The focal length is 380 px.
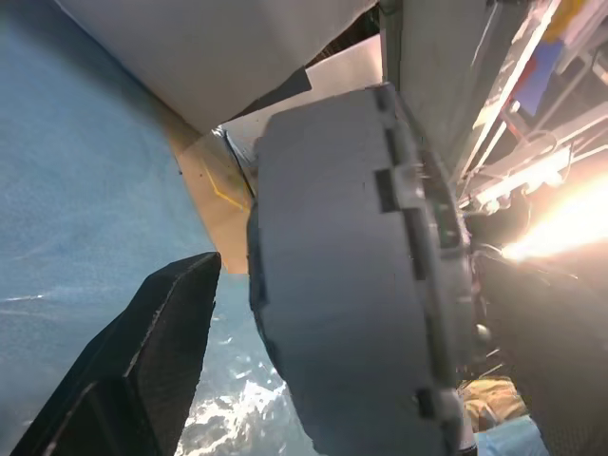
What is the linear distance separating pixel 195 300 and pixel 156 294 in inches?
0.52

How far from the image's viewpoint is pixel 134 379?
0.060 metres

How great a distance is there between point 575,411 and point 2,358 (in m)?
0.209

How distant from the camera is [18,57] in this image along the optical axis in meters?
0.315

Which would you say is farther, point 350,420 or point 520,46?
point 520,46

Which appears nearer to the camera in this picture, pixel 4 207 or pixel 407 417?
pixel 407 417

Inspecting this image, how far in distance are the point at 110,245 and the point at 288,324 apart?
0.862ft

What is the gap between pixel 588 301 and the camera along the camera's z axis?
0.226 feet

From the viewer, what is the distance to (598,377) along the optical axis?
62 mm

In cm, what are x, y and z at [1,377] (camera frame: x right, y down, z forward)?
(-13.1, 6.4, 16.0)

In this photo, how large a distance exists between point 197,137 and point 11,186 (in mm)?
556

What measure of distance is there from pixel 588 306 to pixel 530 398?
2.4cm

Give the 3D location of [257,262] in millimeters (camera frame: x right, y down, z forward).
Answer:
(-9, 6, 70)

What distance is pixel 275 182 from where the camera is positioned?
0.254ft

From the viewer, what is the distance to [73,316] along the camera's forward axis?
214 mm

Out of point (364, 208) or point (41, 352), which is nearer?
point (364, 208)

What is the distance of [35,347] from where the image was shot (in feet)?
0.596

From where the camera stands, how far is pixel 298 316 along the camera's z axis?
0.066m

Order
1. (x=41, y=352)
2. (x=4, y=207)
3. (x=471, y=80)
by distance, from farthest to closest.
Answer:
1. (x=471, y=80)
2. (x=4, y=207)
3. (x=41, y=352)

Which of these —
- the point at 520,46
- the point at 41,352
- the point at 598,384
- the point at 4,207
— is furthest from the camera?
the point at 520,46

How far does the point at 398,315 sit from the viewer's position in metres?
0.062

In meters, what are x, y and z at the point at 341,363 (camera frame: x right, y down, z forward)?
(0.007, 0.024, 0.066)

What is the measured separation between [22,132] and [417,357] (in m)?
0.312
